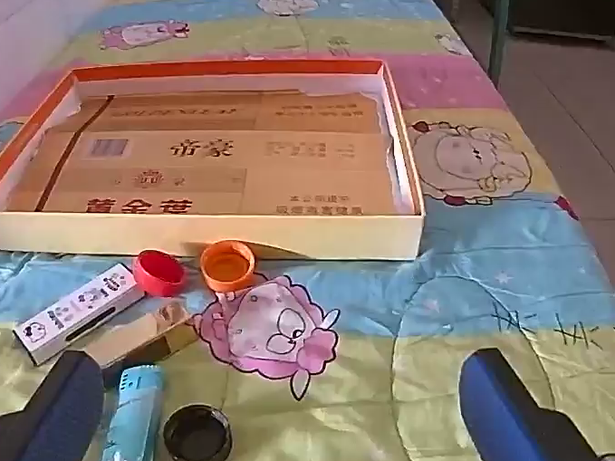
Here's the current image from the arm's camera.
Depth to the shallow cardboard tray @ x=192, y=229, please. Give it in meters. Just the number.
0.323

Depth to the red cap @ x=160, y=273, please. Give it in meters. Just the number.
0.305

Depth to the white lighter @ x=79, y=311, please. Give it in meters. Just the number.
0.291

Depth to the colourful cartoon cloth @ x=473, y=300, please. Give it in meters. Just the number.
0.302

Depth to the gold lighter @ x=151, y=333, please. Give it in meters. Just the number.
0.269

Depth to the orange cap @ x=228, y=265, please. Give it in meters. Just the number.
0.323

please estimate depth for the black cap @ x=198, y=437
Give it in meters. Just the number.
0.235

